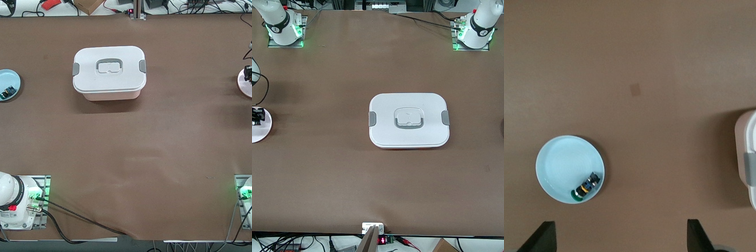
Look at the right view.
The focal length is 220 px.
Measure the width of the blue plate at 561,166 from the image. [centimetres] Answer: roughly 18.5 cm
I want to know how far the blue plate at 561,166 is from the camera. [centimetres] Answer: roughly 59.7 cm
